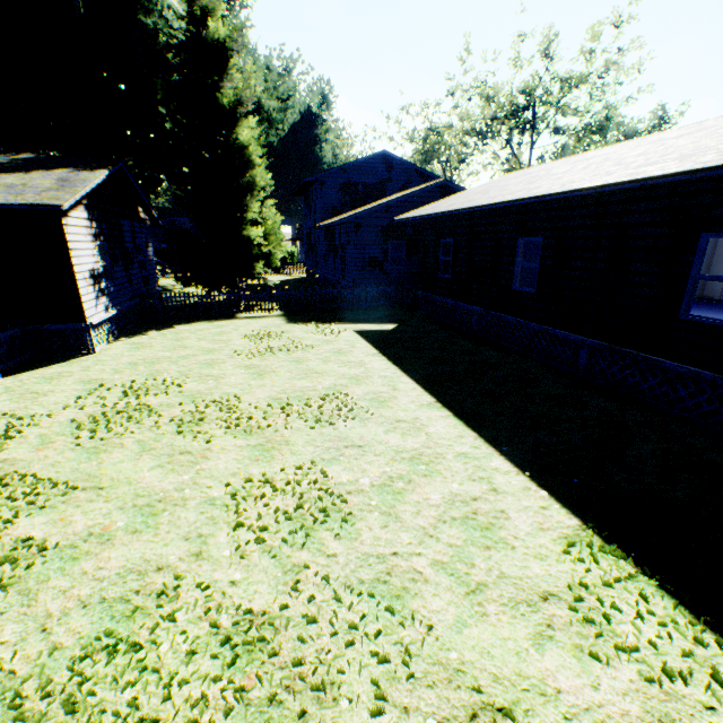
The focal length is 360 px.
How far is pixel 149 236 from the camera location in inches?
779

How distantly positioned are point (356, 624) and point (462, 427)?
4.36 metres

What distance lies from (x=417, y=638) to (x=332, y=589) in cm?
95

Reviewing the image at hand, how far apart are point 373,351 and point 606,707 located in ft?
32.1

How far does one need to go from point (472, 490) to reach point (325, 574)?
246cm

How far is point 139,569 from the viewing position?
4027mm

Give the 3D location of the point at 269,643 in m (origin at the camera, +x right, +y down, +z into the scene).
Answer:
(-0.83, 2.55, 3.28)

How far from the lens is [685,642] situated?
128 inches

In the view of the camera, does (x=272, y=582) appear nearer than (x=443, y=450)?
Yes

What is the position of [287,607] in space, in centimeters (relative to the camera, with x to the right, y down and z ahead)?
(-73, 244, 358)

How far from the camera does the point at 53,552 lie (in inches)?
168

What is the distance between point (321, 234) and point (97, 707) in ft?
95.4

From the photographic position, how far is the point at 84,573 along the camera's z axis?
3992mm

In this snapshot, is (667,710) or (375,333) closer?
(667,710)

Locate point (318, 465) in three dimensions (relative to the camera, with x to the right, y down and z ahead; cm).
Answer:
(-71, 170, 588)

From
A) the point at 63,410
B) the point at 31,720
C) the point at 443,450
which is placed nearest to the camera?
the point at 31,720

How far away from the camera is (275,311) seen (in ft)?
63.5

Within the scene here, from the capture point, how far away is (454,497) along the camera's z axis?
5.13m

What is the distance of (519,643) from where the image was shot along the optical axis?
10.7ft

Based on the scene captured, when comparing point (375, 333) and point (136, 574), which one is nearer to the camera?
point (136, 574)

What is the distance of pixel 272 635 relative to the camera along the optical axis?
3344 millimetres

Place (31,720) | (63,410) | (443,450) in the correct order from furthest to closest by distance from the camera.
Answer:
(63,410) → (443,450) → (31,720)

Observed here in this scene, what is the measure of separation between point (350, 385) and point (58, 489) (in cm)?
583
